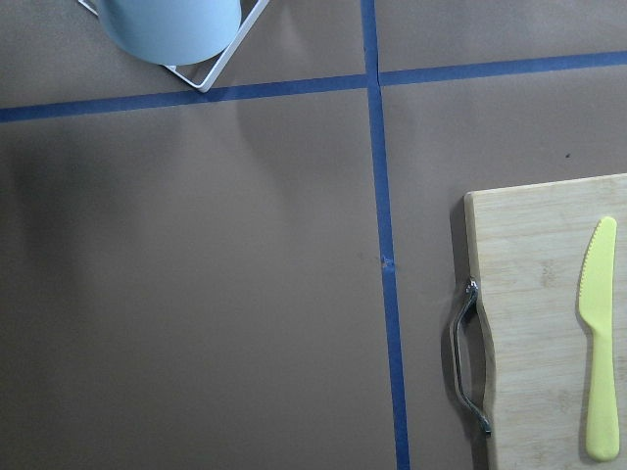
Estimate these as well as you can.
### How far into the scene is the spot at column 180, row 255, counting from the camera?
33.1 centimeters.

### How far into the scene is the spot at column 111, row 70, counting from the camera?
32.6 centimeters.

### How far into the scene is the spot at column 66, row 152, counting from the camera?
32.8 centimeters.

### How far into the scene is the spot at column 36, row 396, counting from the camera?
33.4 centimeters.

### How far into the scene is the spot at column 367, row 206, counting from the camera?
33.0 centimeters.

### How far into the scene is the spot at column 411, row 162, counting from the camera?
32.9 centimeters.

